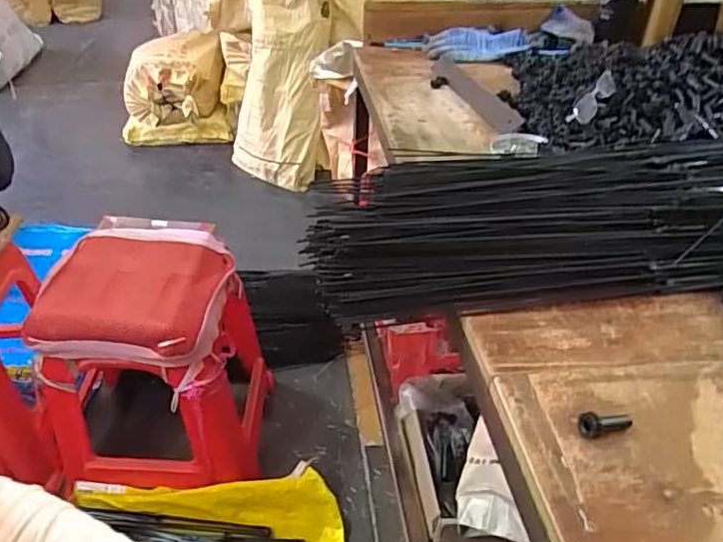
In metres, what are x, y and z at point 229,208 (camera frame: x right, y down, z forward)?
(-0.458, -0.217, 1.971)

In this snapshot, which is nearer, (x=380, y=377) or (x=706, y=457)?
(x=706, y=457)

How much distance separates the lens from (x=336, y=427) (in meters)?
1.299

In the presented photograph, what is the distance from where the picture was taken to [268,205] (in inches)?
78.34

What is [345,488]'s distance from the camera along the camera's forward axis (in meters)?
1.191

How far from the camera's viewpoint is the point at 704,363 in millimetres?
494

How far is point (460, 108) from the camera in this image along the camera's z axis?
925 millimetres

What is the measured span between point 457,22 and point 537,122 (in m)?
0.414

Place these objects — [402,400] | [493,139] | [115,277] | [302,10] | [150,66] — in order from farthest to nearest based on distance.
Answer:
[150,66]
[302,10]
[402,400]
[115,277]
[493,139]

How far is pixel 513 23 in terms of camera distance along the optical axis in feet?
3.797

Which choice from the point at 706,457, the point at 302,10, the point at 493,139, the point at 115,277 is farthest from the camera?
the point at 302,10

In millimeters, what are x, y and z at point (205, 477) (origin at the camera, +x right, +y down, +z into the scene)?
(-293, 387, 1065)

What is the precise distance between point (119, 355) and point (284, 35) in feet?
4.579

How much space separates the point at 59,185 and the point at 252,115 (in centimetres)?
71.6

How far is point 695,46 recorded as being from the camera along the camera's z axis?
1.017m

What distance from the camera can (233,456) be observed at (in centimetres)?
105.6

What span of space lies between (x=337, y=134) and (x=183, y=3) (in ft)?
5.185

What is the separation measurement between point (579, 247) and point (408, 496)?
62.5cm

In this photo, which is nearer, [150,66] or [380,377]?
[380,377]

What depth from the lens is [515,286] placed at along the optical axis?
1.800 feet

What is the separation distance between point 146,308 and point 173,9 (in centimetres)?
207.7

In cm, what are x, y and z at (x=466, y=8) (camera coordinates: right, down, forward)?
(20.4, -51.2, 113.9)
